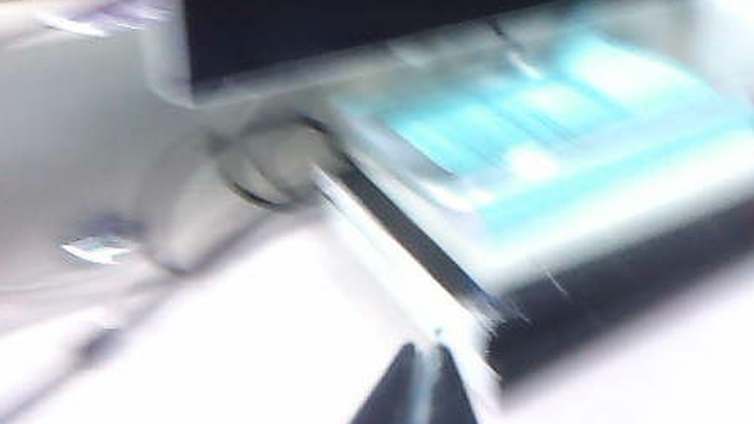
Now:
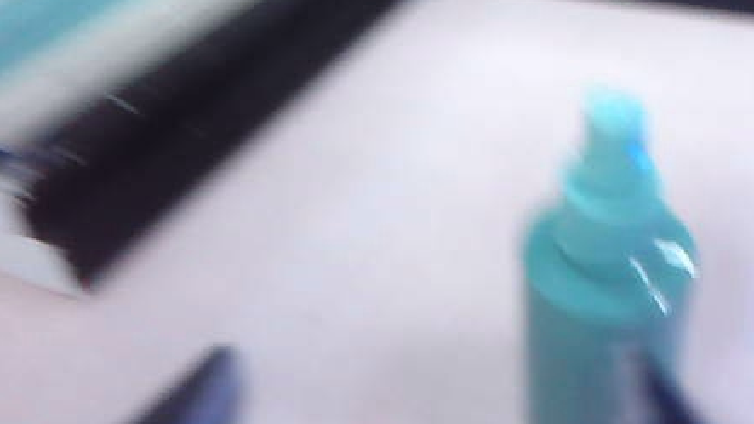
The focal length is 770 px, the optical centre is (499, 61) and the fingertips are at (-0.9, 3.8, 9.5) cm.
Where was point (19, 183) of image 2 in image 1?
[489, 321]
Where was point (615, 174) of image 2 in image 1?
out of view
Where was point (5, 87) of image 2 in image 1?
[497, 252]
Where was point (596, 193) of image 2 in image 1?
out of view
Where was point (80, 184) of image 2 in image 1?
[521, 334]
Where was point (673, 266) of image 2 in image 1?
out of view
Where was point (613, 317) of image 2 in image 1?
out of view
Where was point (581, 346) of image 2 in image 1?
out of view
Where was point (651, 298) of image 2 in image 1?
out of view
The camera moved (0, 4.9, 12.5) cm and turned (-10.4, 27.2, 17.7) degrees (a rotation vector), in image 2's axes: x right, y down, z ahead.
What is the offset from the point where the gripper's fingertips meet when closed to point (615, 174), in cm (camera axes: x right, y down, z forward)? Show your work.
Match in image 1: out of view, so can't triangulate
Depth ≈ 18.6 cm
Right of the camera = (x − centre x) × depth / focal length = (615 − 499) × 18.6 / 770 = 2.8 cm
Down from the camera = (y − centre y) × depth / focal length = (174 − 61) × 18.6 / 770 = 2.7 cm
From the fingertips = (right, down, depth) − fingertips = (2.8, 2.7, 18.6) − (-0.9, 3.8, 9.5) = (3.7, -1.1, 9.1) cm
Is that point where the fingertips would close? no
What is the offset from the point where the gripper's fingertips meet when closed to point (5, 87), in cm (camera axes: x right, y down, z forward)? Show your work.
Match in image 1: (497, 252)
Lens distortion: small
With the camera's turn undone = (497, 252) rotated by (10.4, -27.2, -17.7) degrees = (157, 171)
Parallax in x = 157 − 5 = 152 px
Pixels from centre = 157 − 499 = -342 px
Depth = (focal length × move right − pixels from centre × move ahead) / parallax = (770 × 0 − (-342) × 12.5) / 152 = (0 − (-4275)) / 152 = 4275 / 152 = 28.1 cm
Right of the camera ≈ -17.8 cm
Down from the camera ≈ 0.9 cm
From the fingertips = (right, down, depth) − fingertips = (-17.8, 0.9, 28.1) − (-0.9, 3.8, 9.5) = (-16.9, -2.9, 18.6) cm
Is that point where the fingertips would close? no
